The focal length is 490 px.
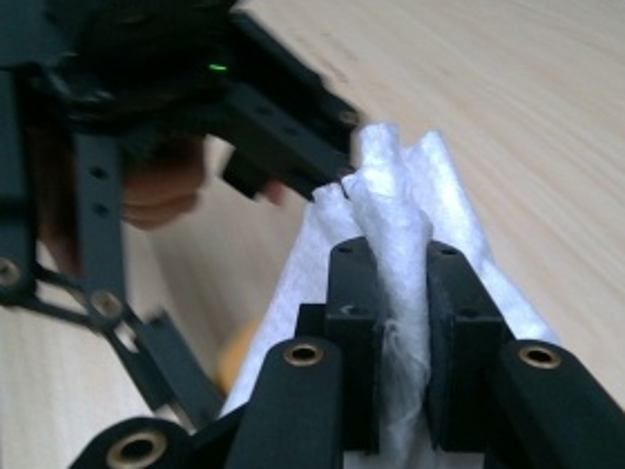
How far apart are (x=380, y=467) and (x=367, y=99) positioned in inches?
12.85

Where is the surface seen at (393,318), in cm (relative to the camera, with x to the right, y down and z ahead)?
(1.5, 1.5, 8.7)

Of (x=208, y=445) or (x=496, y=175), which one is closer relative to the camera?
(x=208, y=445)

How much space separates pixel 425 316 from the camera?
0.283 feet

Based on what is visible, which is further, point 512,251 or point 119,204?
point 512,251

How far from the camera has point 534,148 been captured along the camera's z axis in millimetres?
323

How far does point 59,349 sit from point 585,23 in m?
0.507

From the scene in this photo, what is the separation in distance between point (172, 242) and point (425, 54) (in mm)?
273

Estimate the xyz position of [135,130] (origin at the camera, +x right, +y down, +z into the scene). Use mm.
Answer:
(-49, -29, 137)

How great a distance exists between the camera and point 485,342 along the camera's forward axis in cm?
7.1

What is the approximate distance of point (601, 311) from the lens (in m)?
0.232

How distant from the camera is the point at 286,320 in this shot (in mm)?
102

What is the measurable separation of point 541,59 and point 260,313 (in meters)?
0.334

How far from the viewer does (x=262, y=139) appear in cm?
15.3

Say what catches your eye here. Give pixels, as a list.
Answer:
- white tissue (407, 197)

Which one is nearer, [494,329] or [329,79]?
[494,329]

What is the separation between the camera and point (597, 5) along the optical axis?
1.561 ft

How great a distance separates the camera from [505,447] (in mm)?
64
